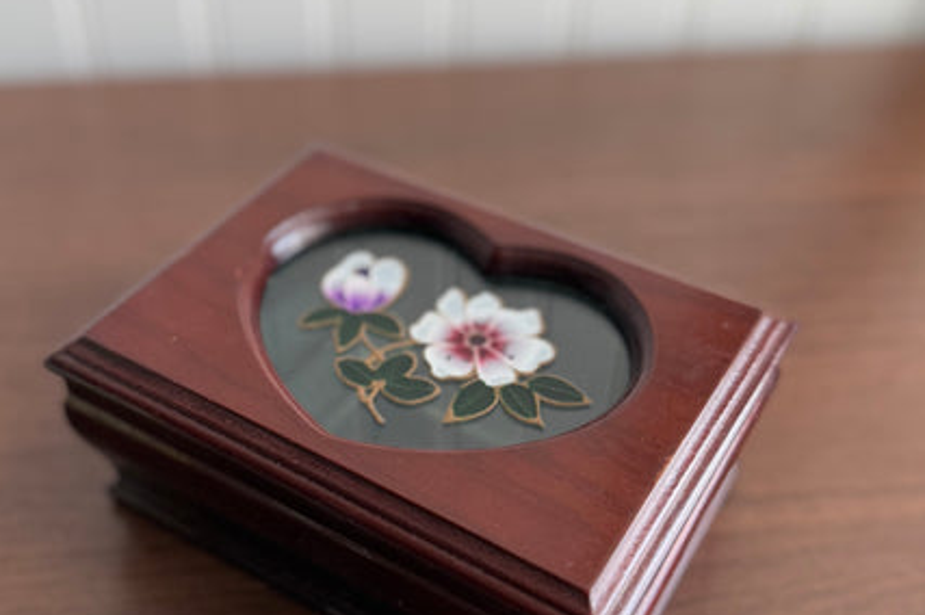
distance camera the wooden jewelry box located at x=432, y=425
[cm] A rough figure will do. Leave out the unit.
35

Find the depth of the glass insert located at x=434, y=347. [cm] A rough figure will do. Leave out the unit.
37

